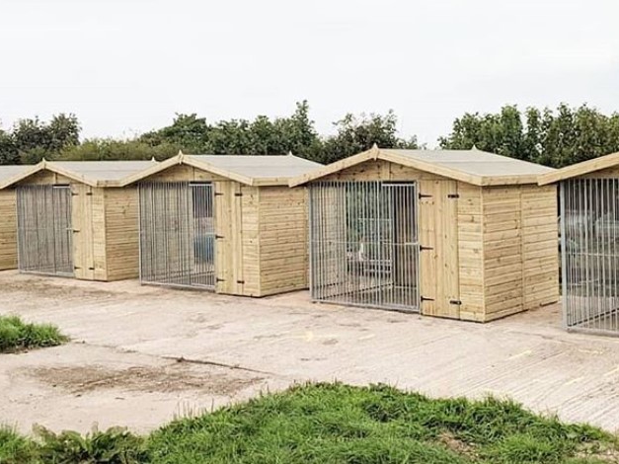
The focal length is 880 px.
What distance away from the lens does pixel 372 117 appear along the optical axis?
3131 centimetres

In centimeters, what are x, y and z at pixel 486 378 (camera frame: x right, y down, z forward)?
(193, 160, 956)

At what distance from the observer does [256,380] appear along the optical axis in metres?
9.76

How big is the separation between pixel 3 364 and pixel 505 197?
24.8 feet

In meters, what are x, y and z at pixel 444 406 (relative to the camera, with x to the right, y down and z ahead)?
(1.21, 1.56, 7.88)

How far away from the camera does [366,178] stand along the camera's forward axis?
47.9 ft

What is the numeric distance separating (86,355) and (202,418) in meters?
4.08

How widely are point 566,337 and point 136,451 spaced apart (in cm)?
688

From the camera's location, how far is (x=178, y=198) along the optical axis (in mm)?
17778

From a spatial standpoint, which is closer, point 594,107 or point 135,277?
point 135,277

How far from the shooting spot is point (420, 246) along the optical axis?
45.0ft

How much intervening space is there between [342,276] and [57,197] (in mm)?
7941

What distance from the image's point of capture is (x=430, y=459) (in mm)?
6569

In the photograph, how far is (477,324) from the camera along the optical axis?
1295 cm

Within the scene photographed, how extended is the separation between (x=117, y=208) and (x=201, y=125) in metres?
22.6

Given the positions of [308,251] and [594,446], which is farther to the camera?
[308,251]

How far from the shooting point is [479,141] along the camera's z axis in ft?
89.8

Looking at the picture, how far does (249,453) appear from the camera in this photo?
690cm

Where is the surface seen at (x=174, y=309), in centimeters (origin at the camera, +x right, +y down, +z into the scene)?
(-232, 133, 1512)

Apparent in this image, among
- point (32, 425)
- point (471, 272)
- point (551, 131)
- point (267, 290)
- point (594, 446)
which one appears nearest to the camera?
point (594, 446)

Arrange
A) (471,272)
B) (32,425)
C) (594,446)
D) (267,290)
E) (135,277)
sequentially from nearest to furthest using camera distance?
(594,446), (32,425), (471,272), (267,290), (135,277)

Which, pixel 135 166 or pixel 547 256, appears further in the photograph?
pixel 135 166

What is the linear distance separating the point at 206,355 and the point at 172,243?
7.05m
